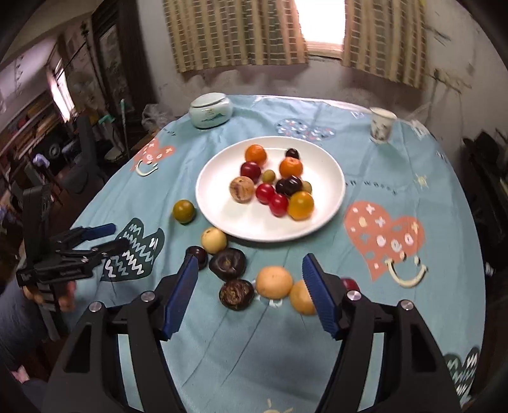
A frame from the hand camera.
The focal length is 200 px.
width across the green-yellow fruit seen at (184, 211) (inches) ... 1.6
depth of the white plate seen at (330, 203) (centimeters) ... 29.0
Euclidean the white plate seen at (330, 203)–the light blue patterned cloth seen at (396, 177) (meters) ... 0.192
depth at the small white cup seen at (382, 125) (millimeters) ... 375
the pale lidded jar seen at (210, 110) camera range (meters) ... 0.505
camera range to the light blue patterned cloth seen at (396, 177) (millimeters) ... 324
